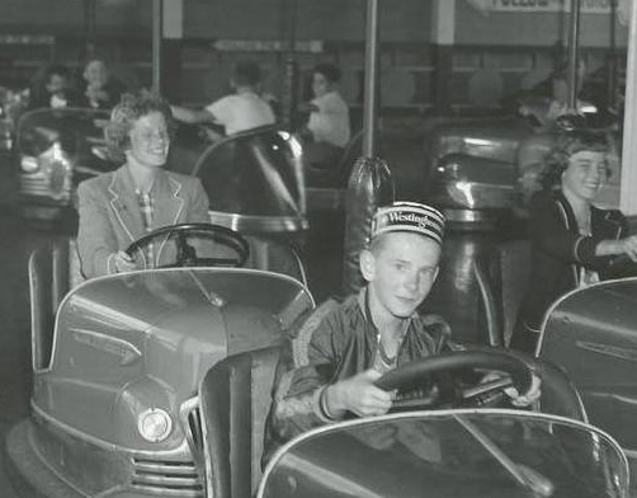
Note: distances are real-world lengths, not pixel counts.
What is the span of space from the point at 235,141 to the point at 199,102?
942 centimetres

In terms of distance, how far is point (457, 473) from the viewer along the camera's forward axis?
2479 millimetres

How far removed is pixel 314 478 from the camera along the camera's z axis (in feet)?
8.54

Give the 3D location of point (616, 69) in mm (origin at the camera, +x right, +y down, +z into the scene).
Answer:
(1961, -1184, 11852)

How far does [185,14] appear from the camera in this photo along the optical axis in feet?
58.8

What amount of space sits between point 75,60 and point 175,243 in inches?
515

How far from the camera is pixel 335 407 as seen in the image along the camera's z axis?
106 inches

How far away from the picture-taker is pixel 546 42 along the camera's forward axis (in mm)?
19606

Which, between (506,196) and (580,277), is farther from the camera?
(506,196)

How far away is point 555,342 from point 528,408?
1.49 meters

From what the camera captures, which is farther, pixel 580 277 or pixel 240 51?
pixel 240 51

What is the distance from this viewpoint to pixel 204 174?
8268 mm

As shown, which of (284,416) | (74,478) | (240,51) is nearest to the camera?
(284,416)

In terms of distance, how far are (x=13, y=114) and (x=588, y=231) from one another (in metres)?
9.65

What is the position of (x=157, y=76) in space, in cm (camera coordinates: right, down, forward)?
(-61, -66, 701)

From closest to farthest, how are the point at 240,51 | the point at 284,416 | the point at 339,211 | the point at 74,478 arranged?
the point at 284,416
the point at 74,478
the point at 339,211
the point at 240,51

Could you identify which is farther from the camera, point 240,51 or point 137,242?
point 240,51

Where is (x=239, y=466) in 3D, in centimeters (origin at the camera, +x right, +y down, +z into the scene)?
(-13, 35, 288)

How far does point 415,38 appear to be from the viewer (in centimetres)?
1891

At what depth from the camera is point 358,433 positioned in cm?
261

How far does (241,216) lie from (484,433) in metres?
5.66

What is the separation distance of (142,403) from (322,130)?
644 centimetres

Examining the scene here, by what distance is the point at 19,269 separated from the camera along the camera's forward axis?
316 inches
